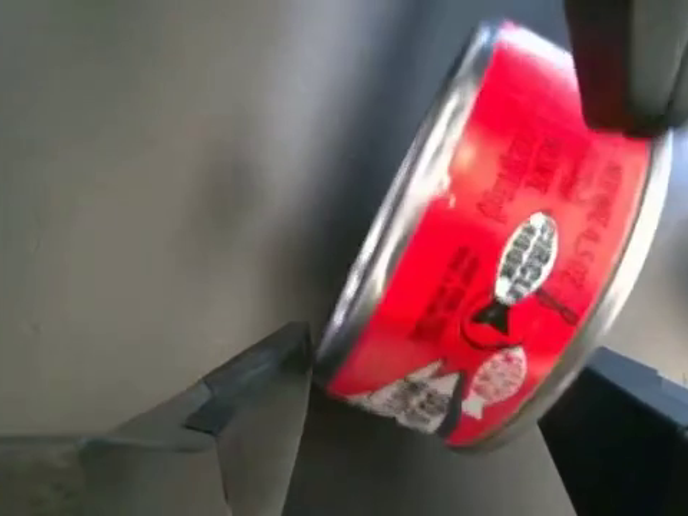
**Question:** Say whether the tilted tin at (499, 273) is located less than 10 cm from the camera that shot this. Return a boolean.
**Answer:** True

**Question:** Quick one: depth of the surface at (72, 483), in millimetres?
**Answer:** It's roughly 37 mm from the lens.

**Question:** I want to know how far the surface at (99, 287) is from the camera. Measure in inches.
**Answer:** I'd say 4.8 in.

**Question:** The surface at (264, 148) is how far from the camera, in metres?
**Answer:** Roughly 0.149 m.

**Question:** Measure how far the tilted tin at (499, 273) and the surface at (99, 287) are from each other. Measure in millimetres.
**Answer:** Best guess: 100 mm.

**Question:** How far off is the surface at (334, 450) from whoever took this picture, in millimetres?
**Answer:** It's roughly 117 mm from the lens.

